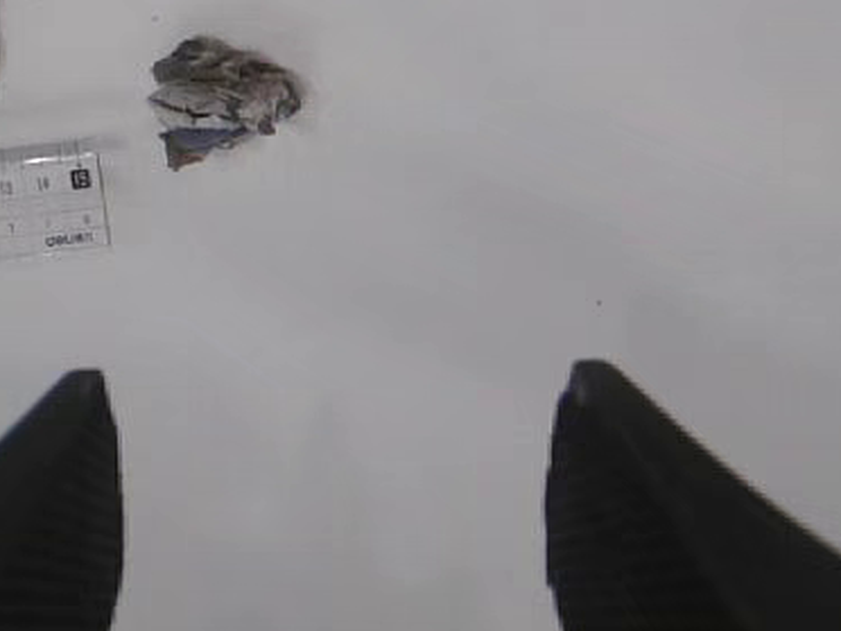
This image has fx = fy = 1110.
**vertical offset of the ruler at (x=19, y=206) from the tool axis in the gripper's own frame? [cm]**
5.7 cm down.

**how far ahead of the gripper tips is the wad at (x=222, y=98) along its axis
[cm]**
15.7 cm.

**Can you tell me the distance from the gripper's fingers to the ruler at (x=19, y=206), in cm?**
19.0 cm.

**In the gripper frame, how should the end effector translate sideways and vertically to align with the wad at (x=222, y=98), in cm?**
2.3 cm left; 2.5 cm down.

